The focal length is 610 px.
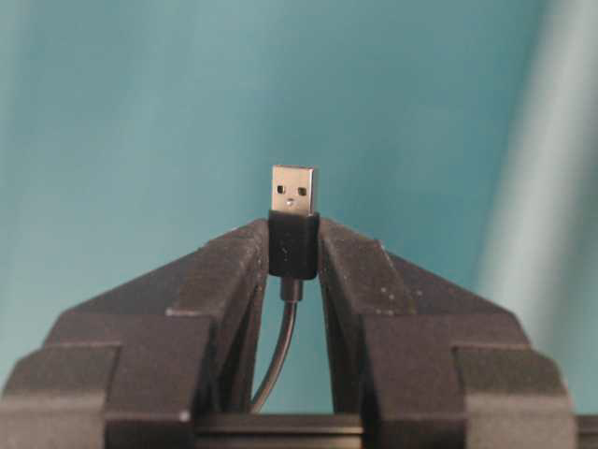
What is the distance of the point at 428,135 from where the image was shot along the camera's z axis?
0.395 m

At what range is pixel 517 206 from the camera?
0.413 m

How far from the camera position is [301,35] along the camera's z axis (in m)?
0.324

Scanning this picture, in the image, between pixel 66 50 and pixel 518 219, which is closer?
pixel 66 50

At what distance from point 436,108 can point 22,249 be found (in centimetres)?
26.2

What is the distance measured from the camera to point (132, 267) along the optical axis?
0.965 feet

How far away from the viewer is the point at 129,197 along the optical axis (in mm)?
288

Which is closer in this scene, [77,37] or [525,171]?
[77,37]

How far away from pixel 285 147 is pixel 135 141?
3.35 inches

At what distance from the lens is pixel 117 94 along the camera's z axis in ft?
0.901

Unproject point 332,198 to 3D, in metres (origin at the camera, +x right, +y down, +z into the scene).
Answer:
(0.022, -0.020, 0.359)

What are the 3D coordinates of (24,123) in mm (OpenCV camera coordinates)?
(-113, -46, 255)

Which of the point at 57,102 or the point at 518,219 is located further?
the point at 518,219

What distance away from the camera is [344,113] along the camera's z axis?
0.352m

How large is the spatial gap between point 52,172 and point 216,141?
0.081m

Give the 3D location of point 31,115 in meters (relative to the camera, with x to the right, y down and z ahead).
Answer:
(-0.111, -0.049, 0.256)

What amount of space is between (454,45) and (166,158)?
0.686 ft

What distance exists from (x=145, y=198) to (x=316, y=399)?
0.169 metres

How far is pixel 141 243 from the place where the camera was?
0.295 m

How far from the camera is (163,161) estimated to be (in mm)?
294

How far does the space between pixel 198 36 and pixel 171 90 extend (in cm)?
2.9
